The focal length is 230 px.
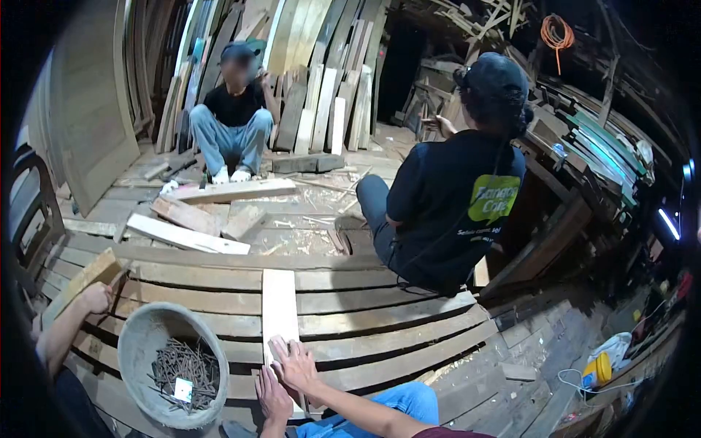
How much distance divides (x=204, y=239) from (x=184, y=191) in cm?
40.9

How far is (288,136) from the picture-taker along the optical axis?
1.586 metres

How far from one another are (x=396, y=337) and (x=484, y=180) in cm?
57.4

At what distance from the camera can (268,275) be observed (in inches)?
27.01

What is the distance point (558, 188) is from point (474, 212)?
1.796ft

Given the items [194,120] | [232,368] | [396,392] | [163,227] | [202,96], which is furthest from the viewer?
[202,96]

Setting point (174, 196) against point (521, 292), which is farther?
point (521, 292)

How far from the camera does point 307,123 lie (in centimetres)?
162.2

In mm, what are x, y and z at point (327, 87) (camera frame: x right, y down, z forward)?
(-232, -1063, 1608)

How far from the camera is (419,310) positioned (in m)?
0.785

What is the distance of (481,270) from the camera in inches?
39.33

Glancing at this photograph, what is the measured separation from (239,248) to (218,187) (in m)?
0.470

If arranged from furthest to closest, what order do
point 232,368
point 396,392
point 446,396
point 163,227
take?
point 163,227
point 446,396
point 232,368
point 396,392

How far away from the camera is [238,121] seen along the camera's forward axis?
129.9cm

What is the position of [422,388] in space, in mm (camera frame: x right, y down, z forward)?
(156, 398, 393)

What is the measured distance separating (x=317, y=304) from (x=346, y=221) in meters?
0.582

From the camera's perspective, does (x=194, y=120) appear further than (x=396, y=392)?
Yes

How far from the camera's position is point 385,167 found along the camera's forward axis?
1.751m

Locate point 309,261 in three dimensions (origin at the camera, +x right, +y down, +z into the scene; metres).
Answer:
(-0.169, 0.162, 0.812)

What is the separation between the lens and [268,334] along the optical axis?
1.746ft

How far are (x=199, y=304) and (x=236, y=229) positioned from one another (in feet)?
1.382

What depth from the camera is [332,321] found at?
2.190 ft
